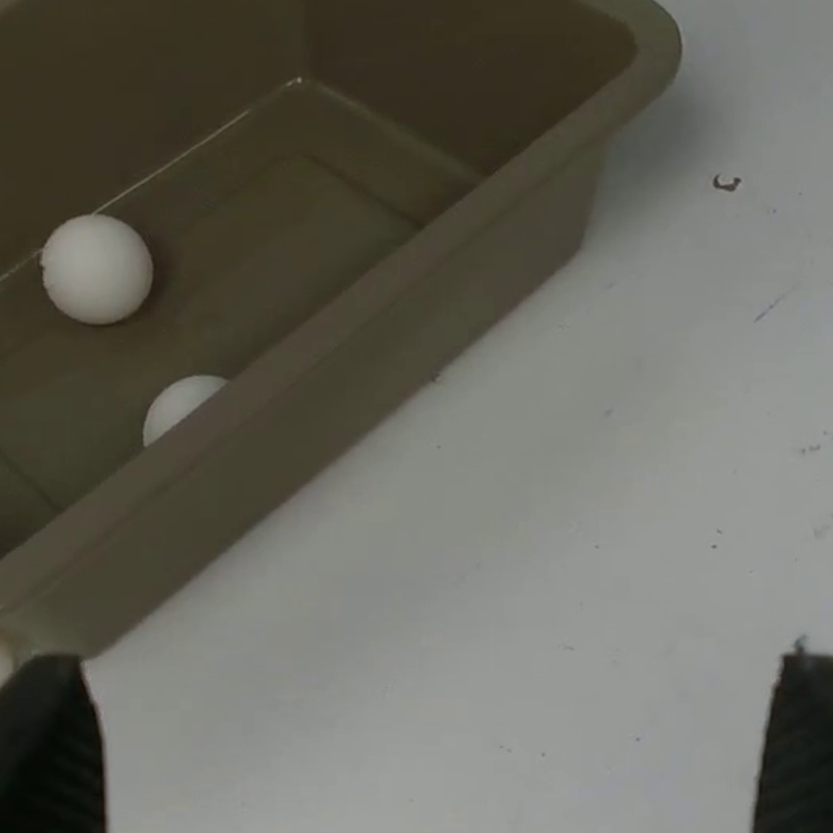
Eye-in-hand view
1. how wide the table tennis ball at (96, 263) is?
4.0 cm.
